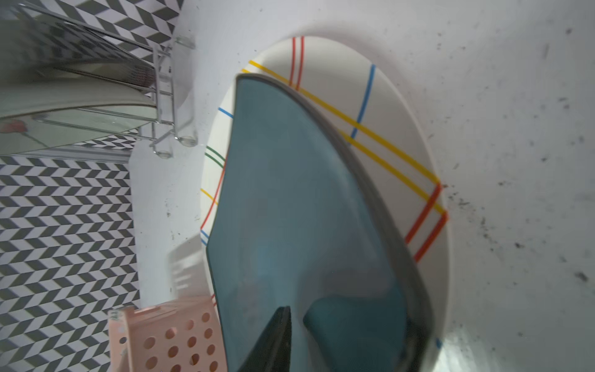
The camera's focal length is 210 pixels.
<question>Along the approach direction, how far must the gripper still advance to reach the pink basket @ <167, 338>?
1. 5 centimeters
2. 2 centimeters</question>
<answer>1</answer>
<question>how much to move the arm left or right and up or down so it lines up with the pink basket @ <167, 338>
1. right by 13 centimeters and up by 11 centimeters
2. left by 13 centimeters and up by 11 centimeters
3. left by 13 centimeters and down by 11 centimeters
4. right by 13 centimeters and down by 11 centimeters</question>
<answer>3</answer>
